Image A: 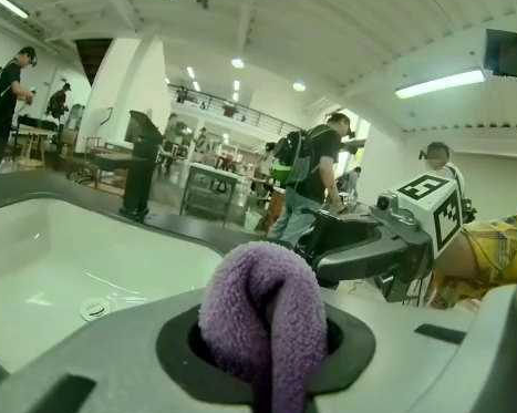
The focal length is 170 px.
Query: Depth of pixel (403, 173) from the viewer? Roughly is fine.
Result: Roughly 3.0m.
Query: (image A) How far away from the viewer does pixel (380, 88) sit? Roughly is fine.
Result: Around 2.0m.
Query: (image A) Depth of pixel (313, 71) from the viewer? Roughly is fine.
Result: The camera is 2.3m from pixel (313, 71).
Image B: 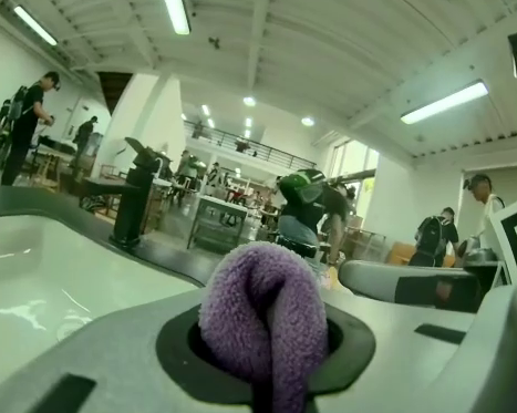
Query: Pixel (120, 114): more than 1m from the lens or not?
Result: yes
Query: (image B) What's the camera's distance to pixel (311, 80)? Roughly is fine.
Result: 2.1m from the camera.
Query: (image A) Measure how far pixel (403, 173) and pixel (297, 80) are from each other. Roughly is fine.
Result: About 3.0m apart.
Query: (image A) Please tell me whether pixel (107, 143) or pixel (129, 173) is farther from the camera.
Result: My answer is pixel (107, 143).
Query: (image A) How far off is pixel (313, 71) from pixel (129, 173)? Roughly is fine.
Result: Somewhere around 3.3m.
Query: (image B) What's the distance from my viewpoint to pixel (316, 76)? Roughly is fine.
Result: I'd say 2.0m.
